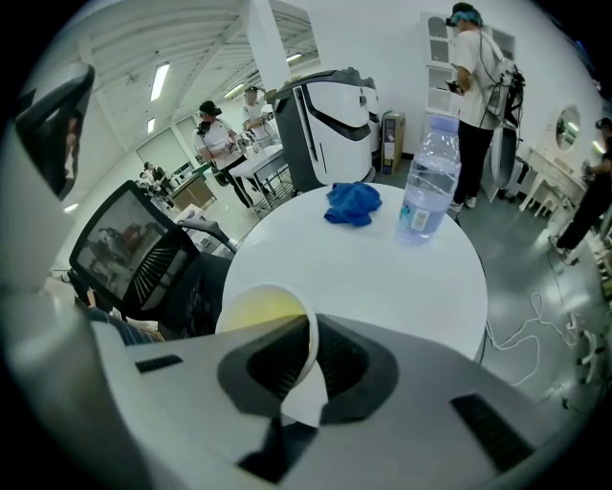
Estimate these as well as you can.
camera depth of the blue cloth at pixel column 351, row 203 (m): 0.26
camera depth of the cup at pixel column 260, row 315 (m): 0.12
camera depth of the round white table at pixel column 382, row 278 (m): 0.20
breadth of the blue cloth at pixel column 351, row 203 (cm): 11
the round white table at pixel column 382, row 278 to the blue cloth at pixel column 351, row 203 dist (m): 0.15
